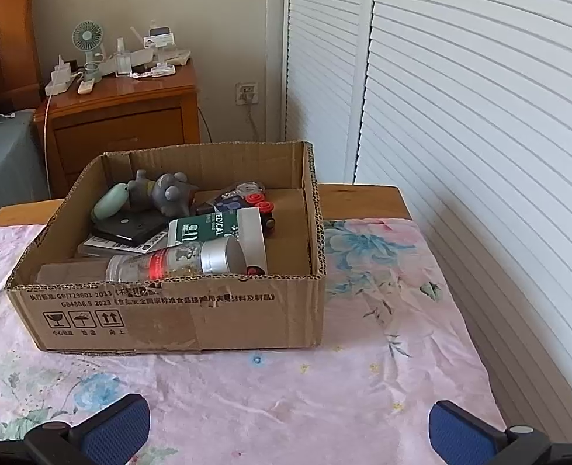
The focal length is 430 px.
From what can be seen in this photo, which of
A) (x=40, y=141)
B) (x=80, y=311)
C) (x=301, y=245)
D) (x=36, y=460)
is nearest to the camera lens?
(x=36, y=460)

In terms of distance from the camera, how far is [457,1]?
0.482 metres

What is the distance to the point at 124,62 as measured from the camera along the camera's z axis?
1239mm

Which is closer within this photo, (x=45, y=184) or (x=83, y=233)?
(x=83, y=233)

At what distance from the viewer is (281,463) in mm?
260

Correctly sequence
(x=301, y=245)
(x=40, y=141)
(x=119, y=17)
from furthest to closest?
(x=119, y=17) > (x=40, y=141) > (x=301, y=245)

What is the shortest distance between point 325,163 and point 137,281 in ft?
3.126

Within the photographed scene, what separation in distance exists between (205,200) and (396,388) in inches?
12.08

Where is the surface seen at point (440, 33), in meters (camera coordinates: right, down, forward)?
(0.209, -0.283, 0.535)

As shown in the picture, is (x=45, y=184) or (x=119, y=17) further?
(x=119, y=17)

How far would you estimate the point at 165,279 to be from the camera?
29.3 centimetres

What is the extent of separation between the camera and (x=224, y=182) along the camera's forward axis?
518mm

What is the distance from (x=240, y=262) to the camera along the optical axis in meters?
0.327

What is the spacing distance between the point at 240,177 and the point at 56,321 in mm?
277

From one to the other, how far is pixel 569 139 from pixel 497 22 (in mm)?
169

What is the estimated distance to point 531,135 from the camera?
1.333 ft

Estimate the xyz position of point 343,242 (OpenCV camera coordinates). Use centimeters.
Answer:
(6.0, 1.0, 45.2)

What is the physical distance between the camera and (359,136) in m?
0.869

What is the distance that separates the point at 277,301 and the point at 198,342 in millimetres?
74

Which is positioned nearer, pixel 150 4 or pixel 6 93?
pixel 6 93

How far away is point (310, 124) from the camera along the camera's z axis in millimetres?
1304

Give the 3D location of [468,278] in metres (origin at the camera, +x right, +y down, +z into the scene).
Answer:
(0.249, 0.058, 0.559)

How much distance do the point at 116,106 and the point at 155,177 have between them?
0.730 meters
